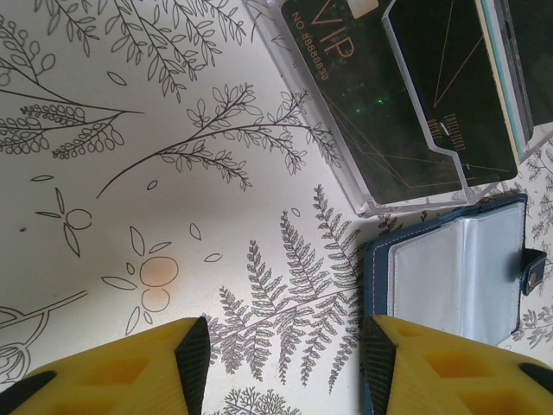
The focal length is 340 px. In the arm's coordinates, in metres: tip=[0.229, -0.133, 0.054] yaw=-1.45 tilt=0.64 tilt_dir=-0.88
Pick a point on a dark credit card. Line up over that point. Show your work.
Dark credit card: at (367, 104)
Going straight down, the gripper lands at: (227, 286)
Error right in the picture ~ 0.046 m
Error up in the picture ~ 0.068 m
Picture right, in the arm's axes = (cos(yaw), sin(yaw)) = (cos(-1.45), sin(-1.45)) = (0.121, -0.993)
Picture up, in the arm's axes = (-sin(yaw), cos(yaw)) = (0.993, 0.121)
Move = error right * picture right + error up * picture up = 0.046 * (0.121, -0.993) + 0.068 * (0.993, 0.121) = (0.073, -0.037) m
Target = tip + move = (0.229, -0.133) + (0.073, -0.037) = (0.302, -0.170) m
Distance to move = sqrt(0.073**2 + (-0.037)**2) = 0.082 m
Lined up before the move (within 0.02 m)? 0.082 >= 0.02, so no
